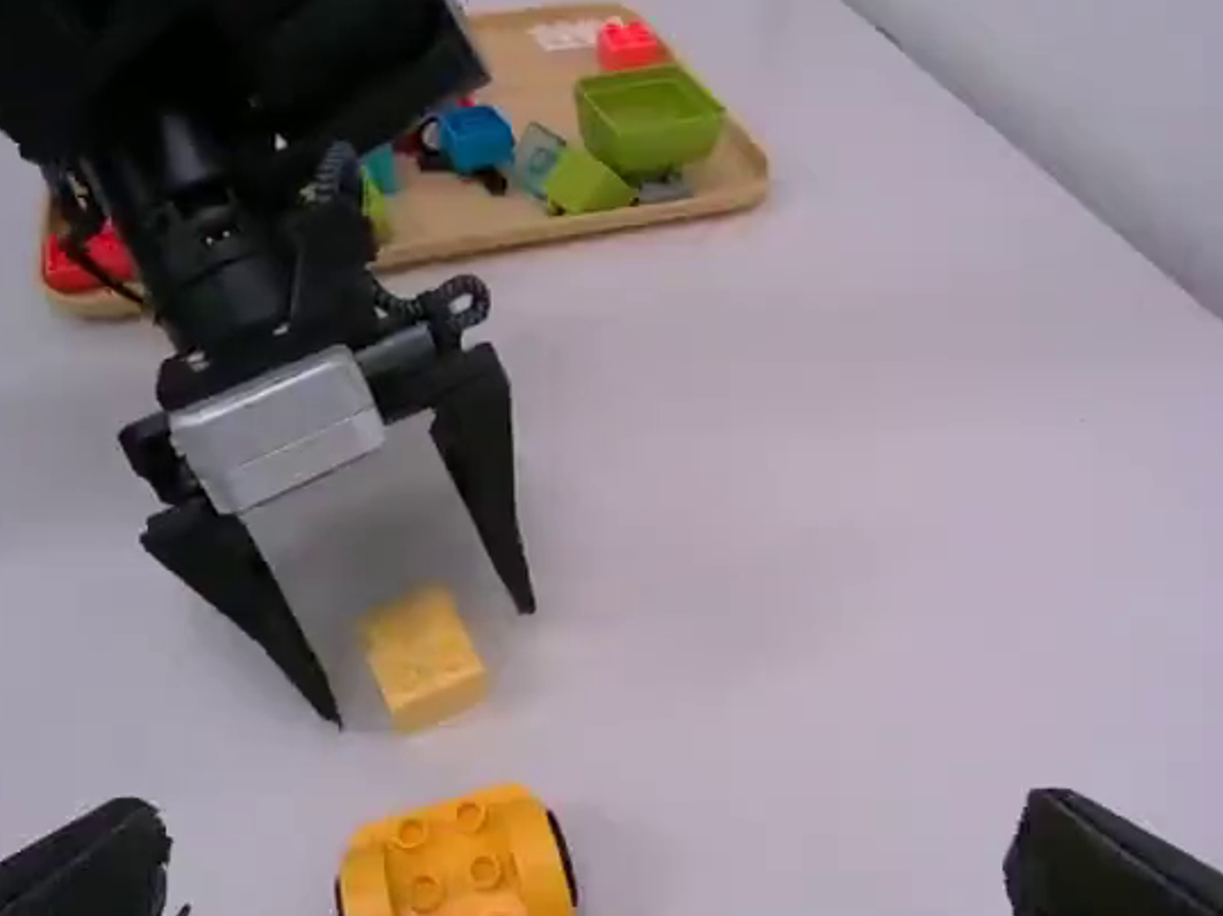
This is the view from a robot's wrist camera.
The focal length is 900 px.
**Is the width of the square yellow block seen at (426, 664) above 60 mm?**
no

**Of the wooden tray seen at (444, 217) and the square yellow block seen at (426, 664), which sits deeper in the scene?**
the wooden tray

